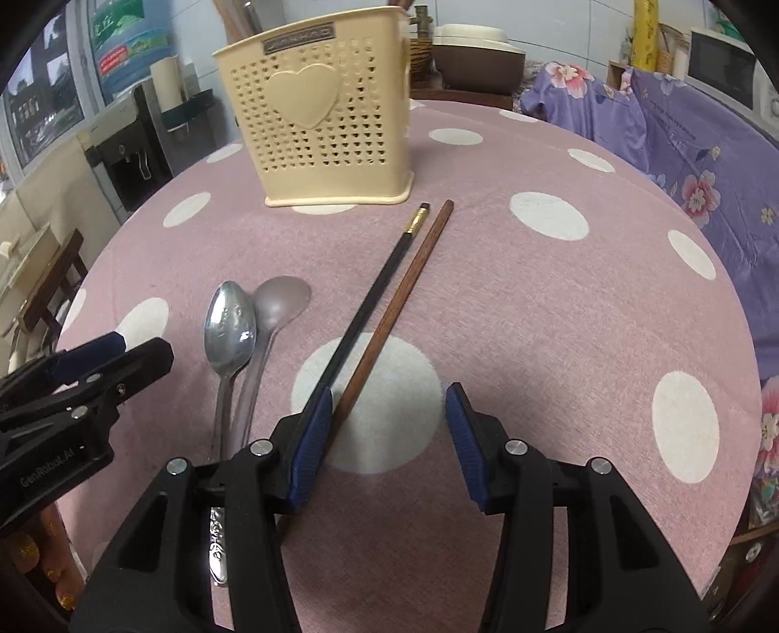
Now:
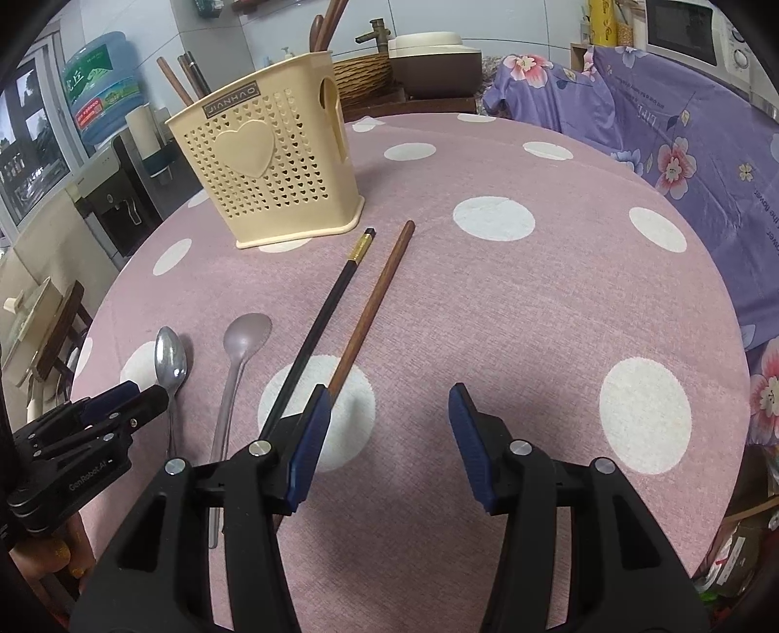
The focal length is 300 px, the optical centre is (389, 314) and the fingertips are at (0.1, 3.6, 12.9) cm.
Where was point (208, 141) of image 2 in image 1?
[259, 81]
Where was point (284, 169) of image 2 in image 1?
[341, 124]
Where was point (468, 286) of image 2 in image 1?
[532, 278]
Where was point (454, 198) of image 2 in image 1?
[509, 189]
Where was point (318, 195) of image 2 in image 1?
[374, 158]
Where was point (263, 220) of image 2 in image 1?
[304, 178]
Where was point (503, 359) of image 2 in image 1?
[571, 358]
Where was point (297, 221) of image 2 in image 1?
[344, 184]
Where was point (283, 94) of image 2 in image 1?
[361, 41]
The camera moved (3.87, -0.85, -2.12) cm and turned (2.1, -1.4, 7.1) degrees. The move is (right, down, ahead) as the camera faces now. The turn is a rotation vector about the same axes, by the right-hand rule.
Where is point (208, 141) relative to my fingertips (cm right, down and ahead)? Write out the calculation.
Match in image 1: (259, 81)
Lens distortion: too large to triangulate
Estimated depth ~ 18.2 cm
Right of the camera ~ -14.9 cm
Down from the camera ~ -14.2 cm
From the fingertips = (right, down, depth) - fingertips = (-14.9, -14.2, 18.2) - (0.1, 3.6, 12.9) = (-15.0, -17.8, 5.3) cm
Would closing now pinch that exact spot? no
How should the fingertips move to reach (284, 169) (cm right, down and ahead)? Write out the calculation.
Match in image 1: (341, 124)
Lens distortion: too large to triangulate
Estimated depth ~ 20.7 cm
Right of the camera ~ -8.4 cm
Down from the camera ~ -11.4 cm
From the fingertips = (right, down, depth) - fingertips = (-8.4, -11.4, 20.7) - (0.1, 3.6, 12.9) = (-8.5, -15.0, 7.8) cm
Would closing now pinch that exact spot? no
